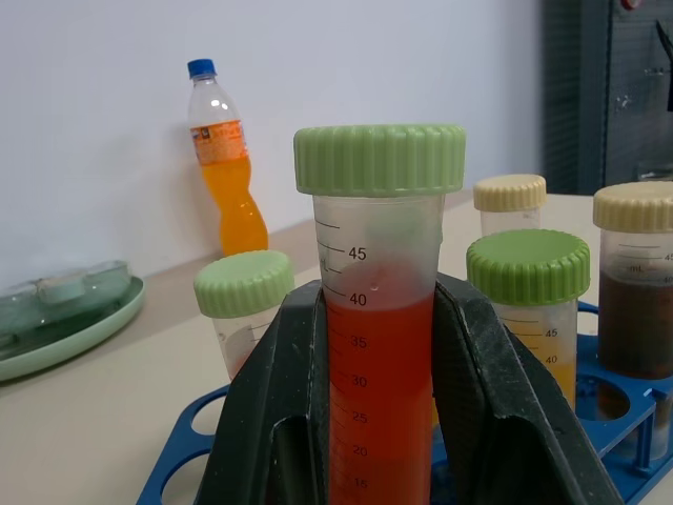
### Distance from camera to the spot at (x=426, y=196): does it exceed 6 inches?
No

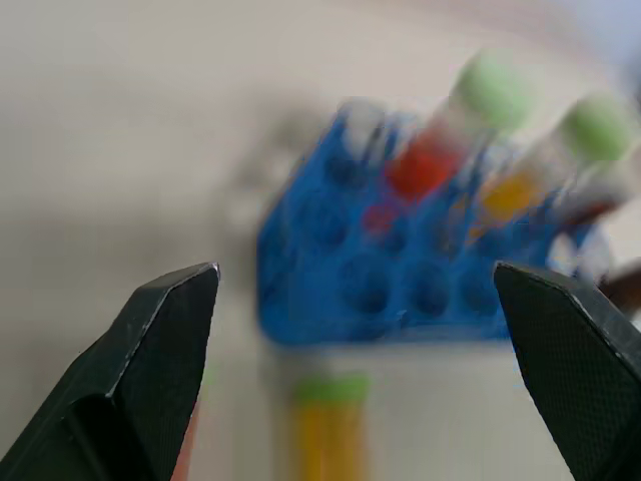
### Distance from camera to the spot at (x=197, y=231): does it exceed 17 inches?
No

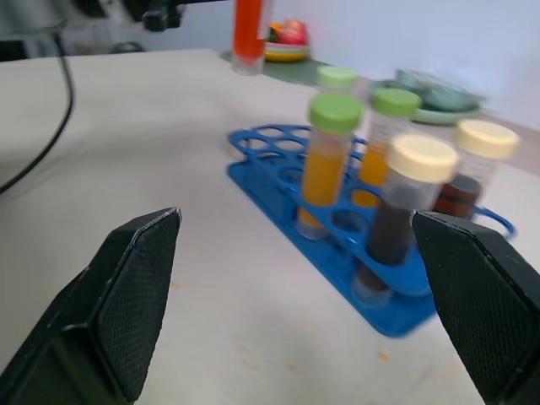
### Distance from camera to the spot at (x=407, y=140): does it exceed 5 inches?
Yes

